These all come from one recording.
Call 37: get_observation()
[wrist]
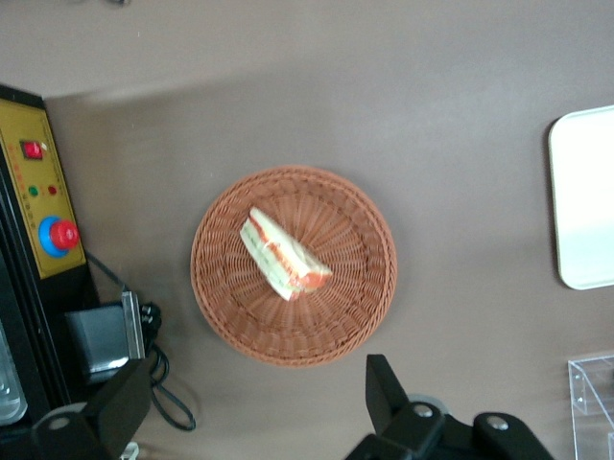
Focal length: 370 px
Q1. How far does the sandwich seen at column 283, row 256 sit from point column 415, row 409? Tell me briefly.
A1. 37.3 centimetres

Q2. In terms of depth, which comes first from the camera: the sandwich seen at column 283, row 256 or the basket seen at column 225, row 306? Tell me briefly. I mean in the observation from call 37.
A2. The sandwich is nearer.

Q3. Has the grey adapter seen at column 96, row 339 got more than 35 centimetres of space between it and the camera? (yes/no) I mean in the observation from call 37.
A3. yes

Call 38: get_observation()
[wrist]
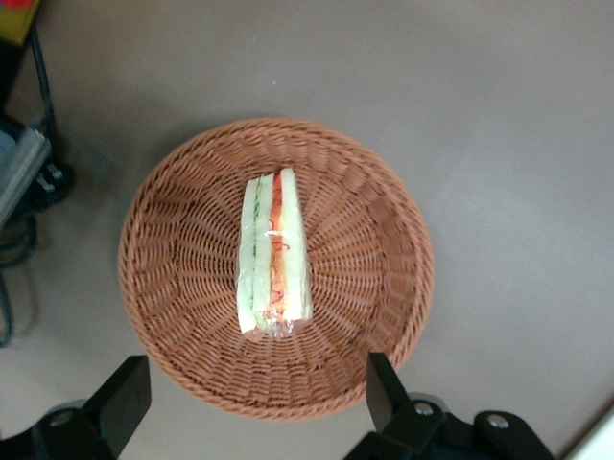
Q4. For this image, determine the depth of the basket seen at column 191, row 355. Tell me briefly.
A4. The camera is 38.6 centimetres from the basket seen at column 191, row 355.

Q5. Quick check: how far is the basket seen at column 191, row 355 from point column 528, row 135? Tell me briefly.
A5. My estimate is 40.3 centimetres.

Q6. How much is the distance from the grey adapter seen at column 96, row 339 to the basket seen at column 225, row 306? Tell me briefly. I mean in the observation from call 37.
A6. Straight line: 19.1 centimetres.

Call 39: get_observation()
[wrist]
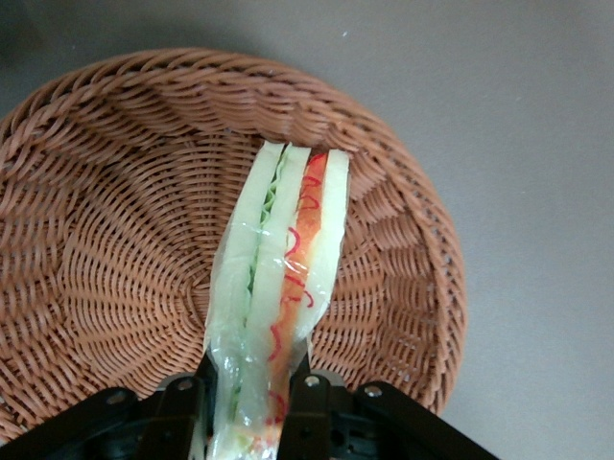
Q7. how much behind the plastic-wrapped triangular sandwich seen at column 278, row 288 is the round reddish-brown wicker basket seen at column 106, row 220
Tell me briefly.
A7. Around 9.1 centimetres deeper.

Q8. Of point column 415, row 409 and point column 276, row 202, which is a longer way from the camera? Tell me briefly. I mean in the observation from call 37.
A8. Probably point column 276, row 202.

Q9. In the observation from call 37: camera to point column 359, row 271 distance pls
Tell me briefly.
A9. Looks like 56.7 centimetres.

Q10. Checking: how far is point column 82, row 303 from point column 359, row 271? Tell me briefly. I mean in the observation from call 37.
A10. My estimate is 42.3 centimetres.

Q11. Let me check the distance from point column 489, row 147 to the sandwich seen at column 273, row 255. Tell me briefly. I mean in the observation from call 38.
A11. Roughly 24.0 centimetres in a straight line.

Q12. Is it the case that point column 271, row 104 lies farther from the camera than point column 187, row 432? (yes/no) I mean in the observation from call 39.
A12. yes

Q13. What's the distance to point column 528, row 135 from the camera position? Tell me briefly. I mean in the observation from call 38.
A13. 36.0 centimetres.

